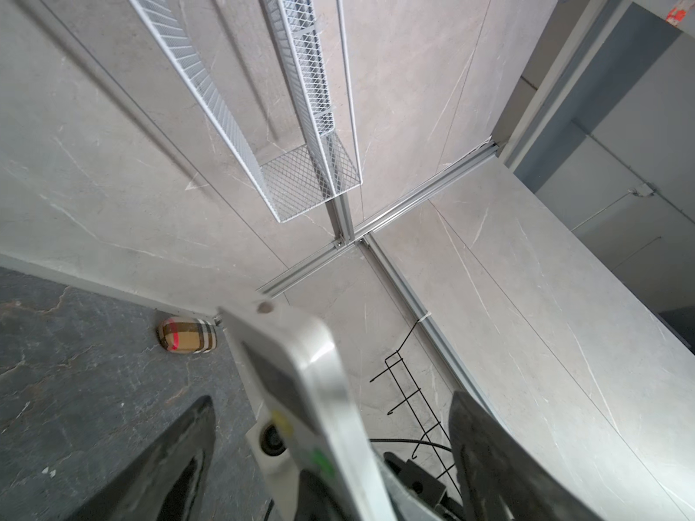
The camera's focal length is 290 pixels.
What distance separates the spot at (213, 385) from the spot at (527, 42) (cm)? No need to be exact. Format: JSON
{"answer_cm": 92}

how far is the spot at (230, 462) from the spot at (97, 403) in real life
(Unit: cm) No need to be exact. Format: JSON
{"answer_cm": 27}

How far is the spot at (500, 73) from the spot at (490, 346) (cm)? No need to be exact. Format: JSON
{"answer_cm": 59}

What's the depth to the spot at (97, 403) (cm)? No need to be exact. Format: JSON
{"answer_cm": 34}

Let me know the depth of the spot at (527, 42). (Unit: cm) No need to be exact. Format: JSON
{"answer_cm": 60}

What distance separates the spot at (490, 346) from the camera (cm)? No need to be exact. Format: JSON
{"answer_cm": 76}

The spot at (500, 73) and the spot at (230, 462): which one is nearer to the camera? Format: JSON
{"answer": "spot at (230, 462)"}

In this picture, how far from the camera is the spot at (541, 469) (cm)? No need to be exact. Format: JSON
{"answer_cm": 6}

